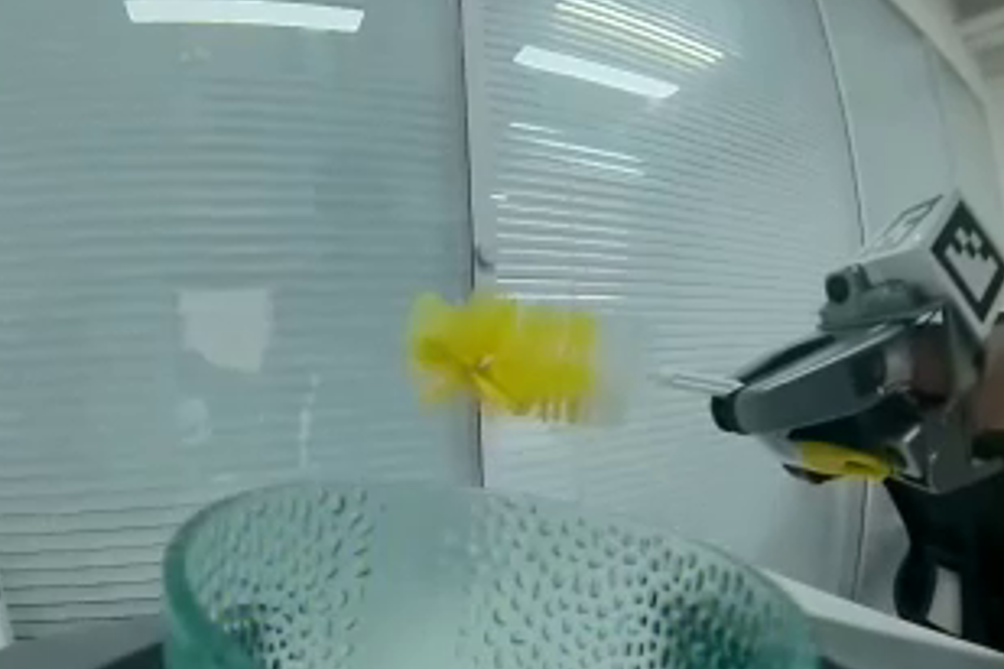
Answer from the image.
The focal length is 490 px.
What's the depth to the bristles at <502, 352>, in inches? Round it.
9 in

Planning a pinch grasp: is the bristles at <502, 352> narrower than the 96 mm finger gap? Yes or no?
yes

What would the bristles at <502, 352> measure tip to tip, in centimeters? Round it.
9 cm

